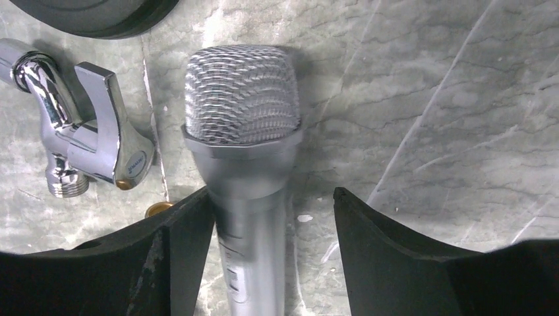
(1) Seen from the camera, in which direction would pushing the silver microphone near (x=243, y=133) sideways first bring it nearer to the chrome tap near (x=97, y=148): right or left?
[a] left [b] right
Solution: [a] left
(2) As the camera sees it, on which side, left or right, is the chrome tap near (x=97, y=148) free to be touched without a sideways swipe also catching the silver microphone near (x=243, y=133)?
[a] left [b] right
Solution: [a] left
